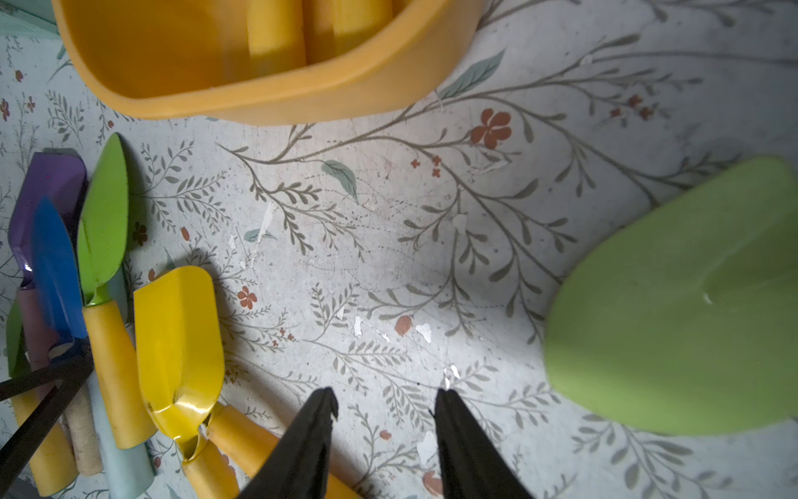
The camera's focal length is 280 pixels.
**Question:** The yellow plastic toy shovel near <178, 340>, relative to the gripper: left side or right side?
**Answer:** Left.

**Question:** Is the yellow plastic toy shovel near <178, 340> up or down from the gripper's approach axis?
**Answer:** Down.

